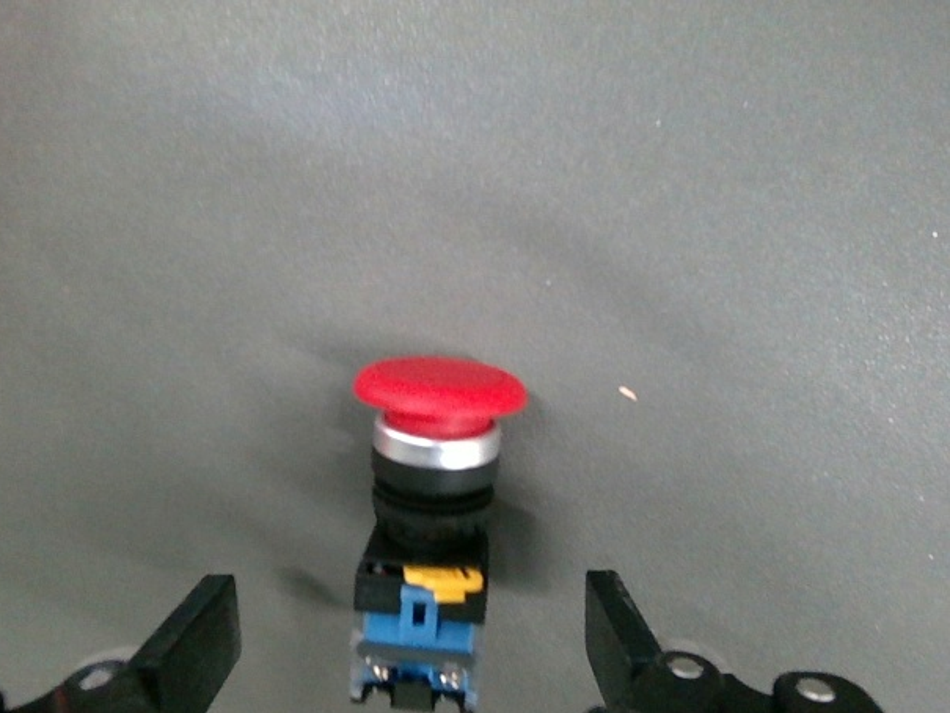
The gap between the jaw tips and the red-capped button is about 2.8 in.
